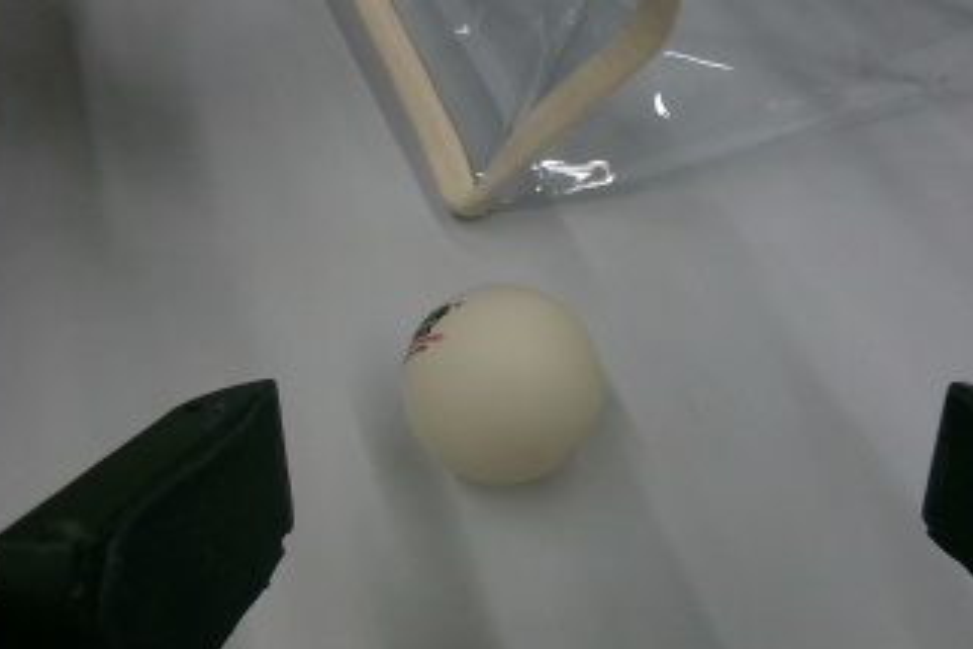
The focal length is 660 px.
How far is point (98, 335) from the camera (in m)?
0.153
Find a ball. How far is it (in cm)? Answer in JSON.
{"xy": [501, 383], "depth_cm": 11.5}
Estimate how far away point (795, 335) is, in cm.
16.7
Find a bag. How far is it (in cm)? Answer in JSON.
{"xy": [759, 77], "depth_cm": 21.4}
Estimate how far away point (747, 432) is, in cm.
15.2
